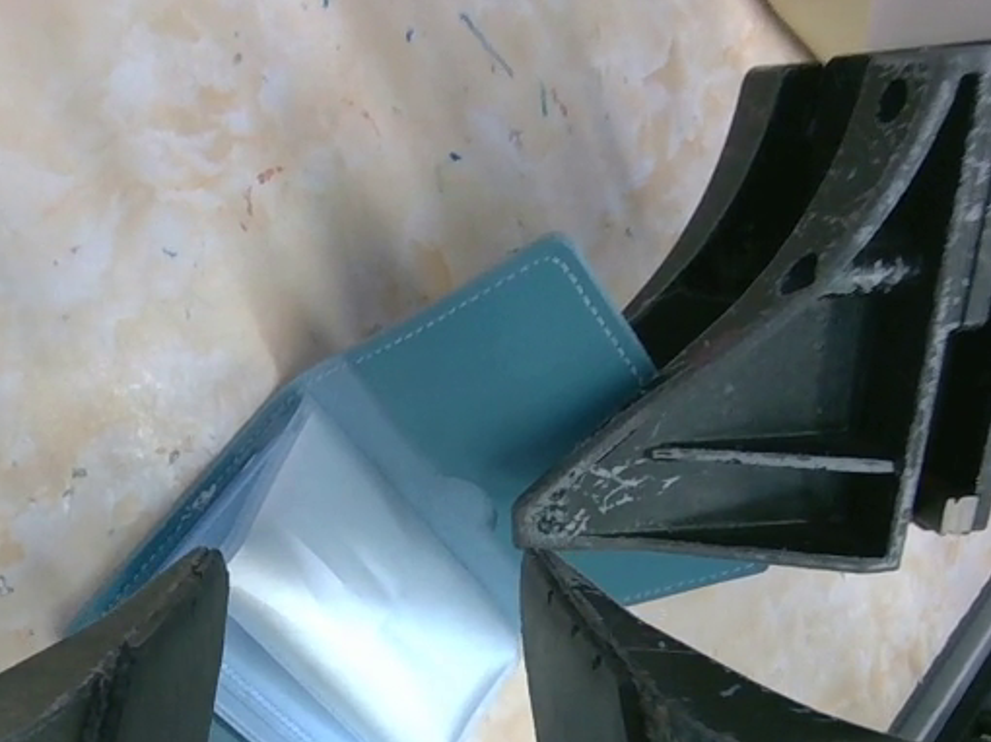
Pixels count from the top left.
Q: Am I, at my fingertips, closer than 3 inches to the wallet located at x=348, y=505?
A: yes
